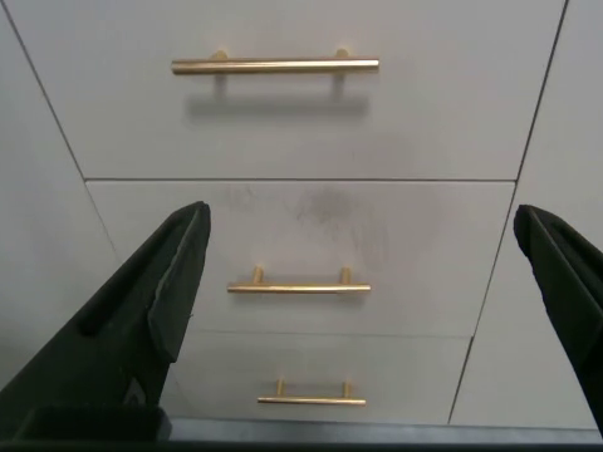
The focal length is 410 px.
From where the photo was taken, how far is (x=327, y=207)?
399mm

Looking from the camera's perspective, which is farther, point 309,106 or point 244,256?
point 244,256

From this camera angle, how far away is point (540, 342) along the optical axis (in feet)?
1.673

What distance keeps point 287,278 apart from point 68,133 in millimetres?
252

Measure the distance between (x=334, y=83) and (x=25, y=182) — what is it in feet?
1.018

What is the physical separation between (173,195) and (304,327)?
23.5 centimetres

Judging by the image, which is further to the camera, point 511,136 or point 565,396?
point 565,396

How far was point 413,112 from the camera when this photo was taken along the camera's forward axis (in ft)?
1.076

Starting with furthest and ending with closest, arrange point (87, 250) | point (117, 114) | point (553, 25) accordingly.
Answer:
point (87, 250), point (117, 114), point (553, 25)

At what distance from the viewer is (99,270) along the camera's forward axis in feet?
1.593

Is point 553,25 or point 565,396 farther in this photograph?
point 565,396

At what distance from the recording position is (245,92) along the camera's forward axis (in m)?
0.331

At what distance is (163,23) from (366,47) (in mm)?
147

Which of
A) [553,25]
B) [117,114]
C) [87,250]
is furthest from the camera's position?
[87,250]

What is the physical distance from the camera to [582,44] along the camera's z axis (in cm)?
27.9

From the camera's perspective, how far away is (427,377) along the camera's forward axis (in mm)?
575

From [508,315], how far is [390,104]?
0.316 meters

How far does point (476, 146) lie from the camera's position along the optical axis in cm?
34.3

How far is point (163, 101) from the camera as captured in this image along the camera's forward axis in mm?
341

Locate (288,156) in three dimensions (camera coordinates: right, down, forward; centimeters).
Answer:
(-1.1, -6.2, 36.7)

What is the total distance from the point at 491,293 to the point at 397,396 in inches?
9.89

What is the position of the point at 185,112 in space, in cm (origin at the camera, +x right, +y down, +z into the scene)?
(-9.5, -9.4, 34.6)

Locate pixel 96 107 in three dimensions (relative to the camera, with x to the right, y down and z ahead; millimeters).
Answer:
(-168, -98, 350)
